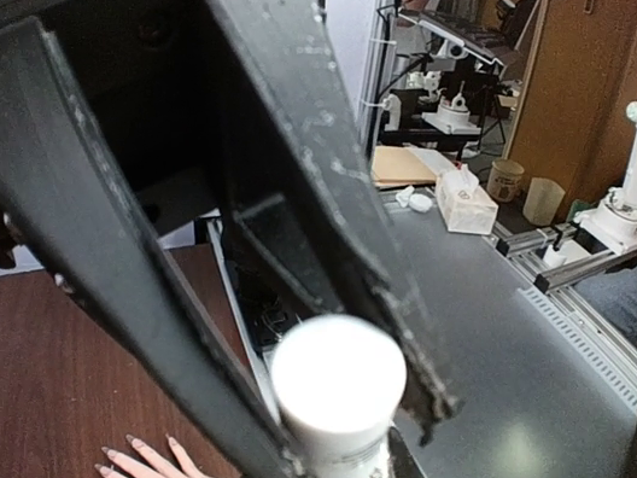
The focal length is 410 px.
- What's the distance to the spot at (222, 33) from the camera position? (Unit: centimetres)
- 5 centimetres
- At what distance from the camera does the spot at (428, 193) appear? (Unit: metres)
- 0.88 metres
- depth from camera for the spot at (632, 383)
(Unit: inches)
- 19 inches
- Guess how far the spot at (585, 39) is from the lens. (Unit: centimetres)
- 195 centimetres
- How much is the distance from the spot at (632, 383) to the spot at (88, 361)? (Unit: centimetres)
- 78 centimetres
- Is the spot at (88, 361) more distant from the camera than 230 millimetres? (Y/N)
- Y
